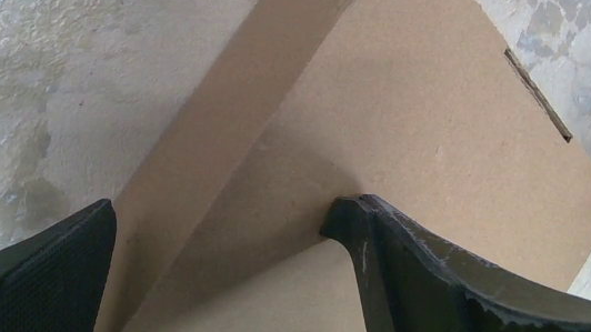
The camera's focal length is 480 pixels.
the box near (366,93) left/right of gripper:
Right
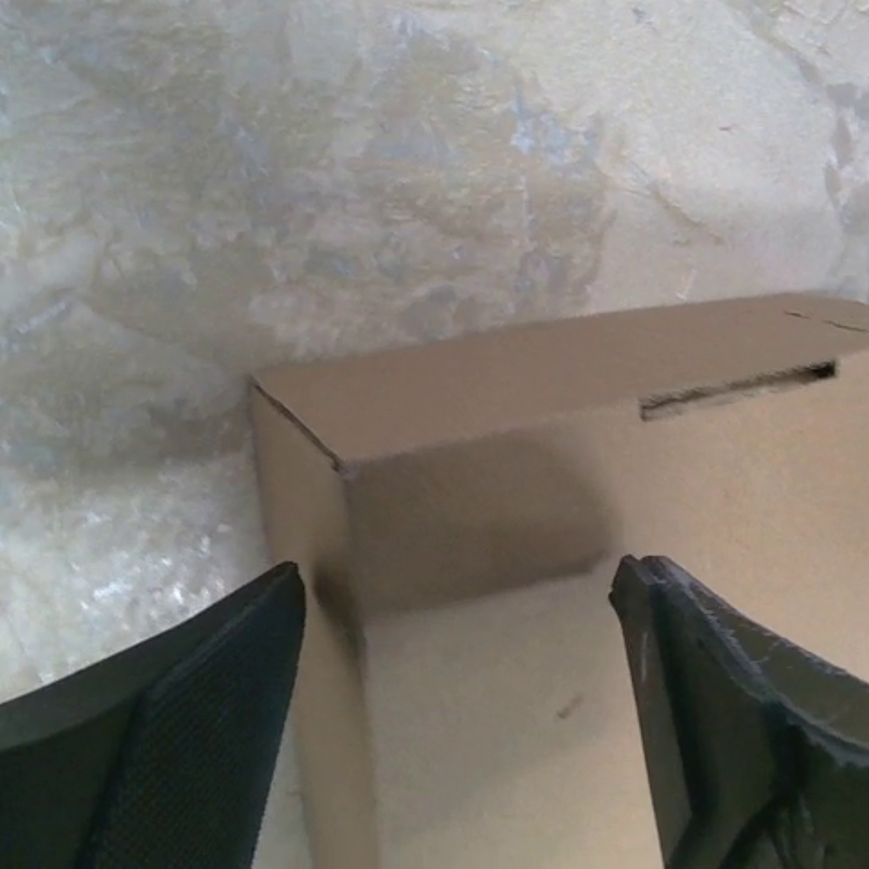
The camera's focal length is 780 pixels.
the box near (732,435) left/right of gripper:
Right
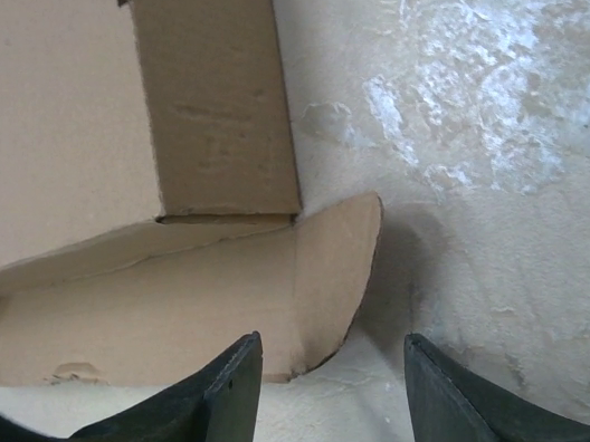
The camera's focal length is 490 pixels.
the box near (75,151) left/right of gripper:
Left
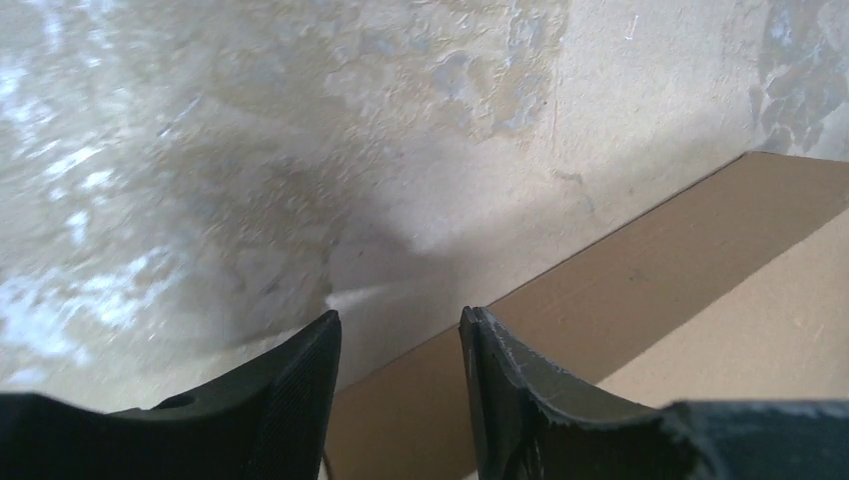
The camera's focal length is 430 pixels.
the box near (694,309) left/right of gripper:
Right
